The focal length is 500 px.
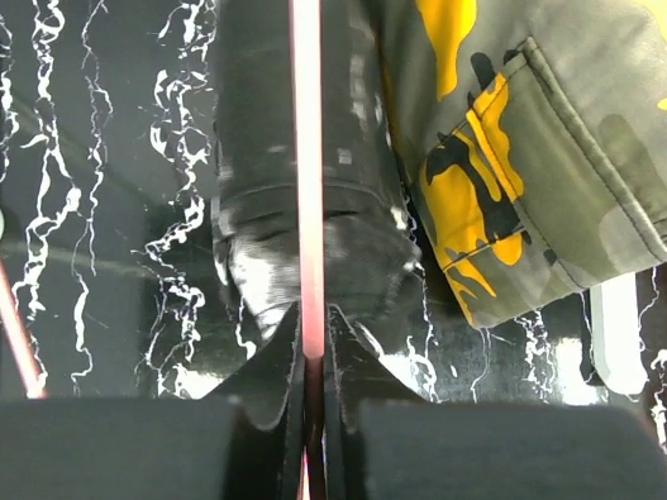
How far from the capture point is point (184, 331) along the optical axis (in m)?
0.411

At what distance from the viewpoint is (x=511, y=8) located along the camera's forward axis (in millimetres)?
230

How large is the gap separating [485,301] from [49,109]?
1.321 feet

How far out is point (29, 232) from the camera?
416mm

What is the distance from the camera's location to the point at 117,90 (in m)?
0.439

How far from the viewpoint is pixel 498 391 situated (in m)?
0.417

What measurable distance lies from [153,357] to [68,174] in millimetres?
177

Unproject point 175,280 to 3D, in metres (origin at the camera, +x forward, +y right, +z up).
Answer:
(0.417, -0.134, -0.026)

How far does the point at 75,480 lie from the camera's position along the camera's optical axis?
3.0 centimetres

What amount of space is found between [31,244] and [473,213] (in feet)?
1.189

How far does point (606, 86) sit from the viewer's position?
0.203 metres

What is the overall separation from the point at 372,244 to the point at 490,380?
0.971 feet

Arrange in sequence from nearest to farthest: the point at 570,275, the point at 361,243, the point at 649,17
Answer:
the point at 361,243 < the point at 649,17 < the point at 570,275

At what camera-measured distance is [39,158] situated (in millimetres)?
426

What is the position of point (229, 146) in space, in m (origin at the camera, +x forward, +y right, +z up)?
(0.178, -0.038, 0.038)

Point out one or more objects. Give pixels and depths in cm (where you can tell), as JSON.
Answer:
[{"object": "pink hanger", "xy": [305, 133]}, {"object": "black cloth", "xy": [255, 196], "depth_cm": 16.9}]

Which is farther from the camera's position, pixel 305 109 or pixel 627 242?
pixel 627 242

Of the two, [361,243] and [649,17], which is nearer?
[361,243]
